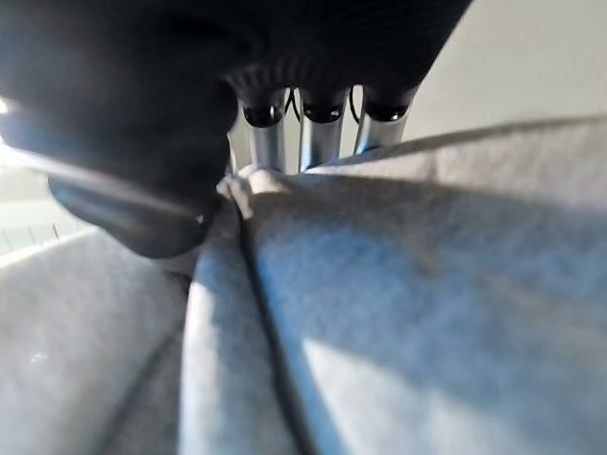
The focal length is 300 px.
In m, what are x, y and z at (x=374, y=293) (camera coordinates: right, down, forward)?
(0.015, 0.014, 0.063)

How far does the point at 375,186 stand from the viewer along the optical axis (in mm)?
84

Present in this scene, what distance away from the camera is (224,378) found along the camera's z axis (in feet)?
0.189

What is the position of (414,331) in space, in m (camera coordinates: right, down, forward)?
(0.020, 0.019, 0.056)

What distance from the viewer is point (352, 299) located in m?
0.064

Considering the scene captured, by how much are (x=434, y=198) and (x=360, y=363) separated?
0.138 ft

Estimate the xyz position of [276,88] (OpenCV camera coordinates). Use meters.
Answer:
(-0.007, -0.037, 0.082)

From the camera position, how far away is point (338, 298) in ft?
0.213

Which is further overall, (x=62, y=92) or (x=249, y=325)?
(x=249, y=325)

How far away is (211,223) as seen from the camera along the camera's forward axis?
0.285 feet

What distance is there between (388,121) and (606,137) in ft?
0.212

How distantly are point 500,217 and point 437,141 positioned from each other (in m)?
0.027

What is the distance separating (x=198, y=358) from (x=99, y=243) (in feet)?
0.208

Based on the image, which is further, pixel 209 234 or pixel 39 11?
pixel 209 234

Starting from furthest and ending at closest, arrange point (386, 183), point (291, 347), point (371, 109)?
point (371, 109), point (386, 183), point (291, 347)

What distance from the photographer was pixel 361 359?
5.5cm

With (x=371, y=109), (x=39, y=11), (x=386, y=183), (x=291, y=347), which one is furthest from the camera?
(x=371, y=109)

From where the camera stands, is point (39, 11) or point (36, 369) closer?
point (39, 11)

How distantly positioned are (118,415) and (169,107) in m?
0.073

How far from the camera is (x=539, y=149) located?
0.065 meters

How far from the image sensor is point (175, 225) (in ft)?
0.253

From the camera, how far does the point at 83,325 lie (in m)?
0.079
